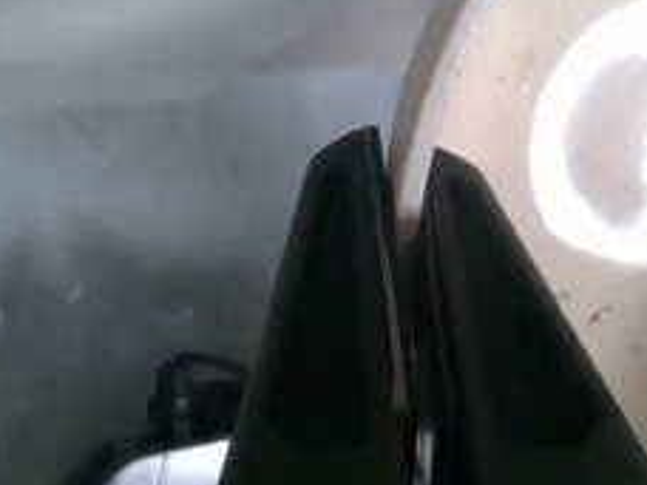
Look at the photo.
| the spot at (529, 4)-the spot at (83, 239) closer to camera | the spot at (529, 4) |
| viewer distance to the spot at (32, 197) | 76.7 cm |
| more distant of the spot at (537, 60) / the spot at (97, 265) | the spot at (97, 265) |
